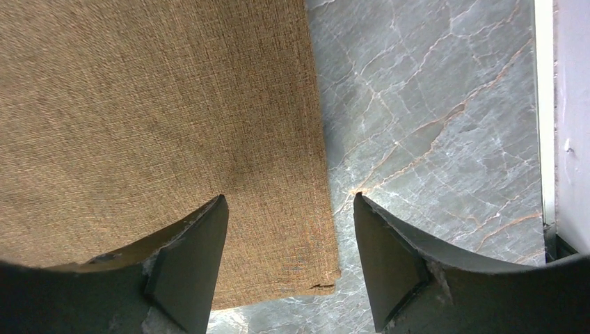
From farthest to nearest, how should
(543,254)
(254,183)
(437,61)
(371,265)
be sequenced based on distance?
1. (543,254)
2. (254,183)
3. (437,61)
4. (371,265)

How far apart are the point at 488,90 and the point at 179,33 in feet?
0.479

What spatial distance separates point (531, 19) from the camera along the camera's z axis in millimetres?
132

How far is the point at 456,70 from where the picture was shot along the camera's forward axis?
0.141 metres

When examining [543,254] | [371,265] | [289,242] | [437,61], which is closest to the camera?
[371,265]

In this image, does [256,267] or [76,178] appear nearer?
[76,178]

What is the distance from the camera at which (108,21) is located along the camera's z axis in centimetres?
11.8

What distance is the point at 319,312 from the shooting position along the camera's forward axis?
0.230 metres

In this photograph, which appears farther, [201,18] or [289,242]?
[289,242]

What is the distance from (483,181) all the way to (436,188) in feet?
0.093

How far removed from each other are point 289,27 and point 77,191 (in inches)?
5.36

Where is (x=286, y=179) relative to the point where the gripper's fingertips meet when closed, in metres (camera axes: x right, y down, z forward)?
(-0.002, -0.011, 0.015)

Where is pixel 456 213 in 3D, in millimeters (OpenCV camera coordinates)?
(103, 29, 189)

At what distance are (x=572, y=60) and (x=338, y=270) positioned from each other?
19.4 centimetres

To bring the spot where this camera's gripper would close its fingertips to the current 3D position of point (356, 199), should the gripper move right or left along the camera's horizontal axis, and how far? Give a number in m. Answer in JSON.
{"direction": "right", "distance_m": 0.033}

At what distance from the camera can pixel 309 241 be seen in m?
0.190

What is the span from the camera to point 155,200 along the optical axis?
0.164 m

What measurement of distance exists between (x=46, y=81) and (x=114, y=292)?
0.389 ft

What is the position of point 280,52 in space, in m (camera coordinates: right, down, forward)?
(-0.006, -0.050, 0.130)

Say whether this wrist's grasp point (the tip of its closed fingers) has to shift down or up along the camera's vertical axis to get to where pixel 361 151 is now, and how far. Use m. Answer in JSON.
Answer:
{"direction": "up", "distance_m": 0.026}

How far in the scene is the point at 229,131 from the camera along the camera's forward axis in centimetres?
14.8

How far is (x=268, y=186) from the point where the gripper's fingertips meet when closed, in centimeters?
2.1

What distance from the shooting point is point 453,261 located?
0.071 metres

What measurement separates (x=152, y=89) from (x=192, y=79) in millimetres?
19

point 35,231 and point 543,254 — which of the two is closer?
point 35,231

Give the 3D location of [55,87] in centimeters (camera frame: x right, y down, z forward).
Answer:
(-10.3, -3.5, 12.9)

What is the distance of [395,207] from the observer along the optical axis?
0.596 feet
